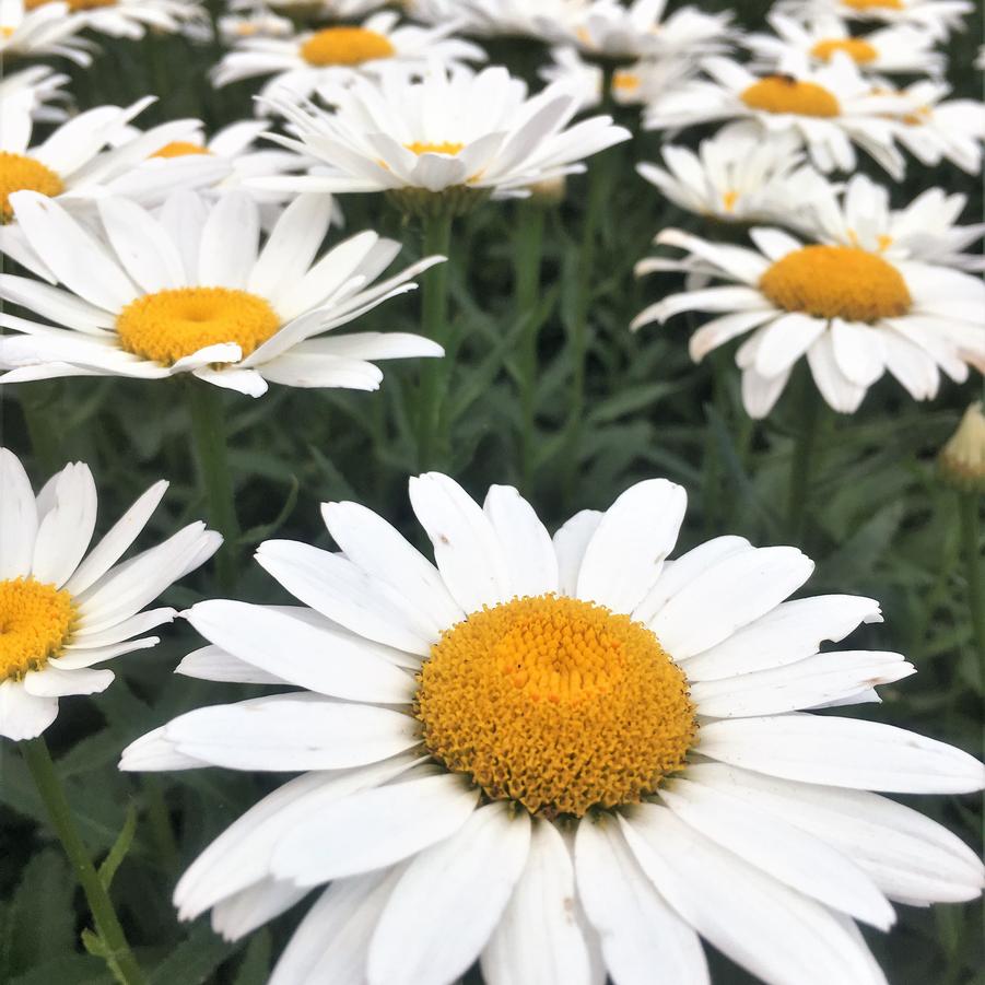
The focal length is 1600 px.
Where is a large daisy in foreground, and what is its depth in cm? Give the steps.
Location: (561, 755)
Endpoints: (135, 742), (974, 788)
Apparent span = sqrt((974 - 135)^2 + (788 - 742)^2) = 840 px
True span ≈ 9.4 cm
Distance = focal length * true span / apparent span = 1600 * 9.4 / 840 = 17.9 cm
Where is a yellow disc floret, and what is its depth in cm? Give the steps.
Location: (555, 706)
Endpoints: (420, 680), (695, 730)
Apparent span = sqrt((695 - 420)^2 + (730 - 680)^2) = 280 px
True span ≈ 3.2 cm
Distance = focal length * true span / apparent span = 1600 * 3.2 / 280 = 18.3 cm
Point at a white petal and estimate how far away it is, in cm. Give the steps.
Location: (301, 652)
Endpoints: (189, 610), (412, 693)
Apparent span = sqrt((412 - 189)^2 + (693 - 610)^2) = 238 px
True span ≈ 2.8 cm
Distance = focal length * true span / apparent span = 1600 * 2.8 / 238 = 18.8 cm
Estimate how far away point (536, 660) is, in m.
0.19
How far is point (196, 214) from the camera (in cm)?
25.7
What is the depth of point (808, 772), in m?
0.18
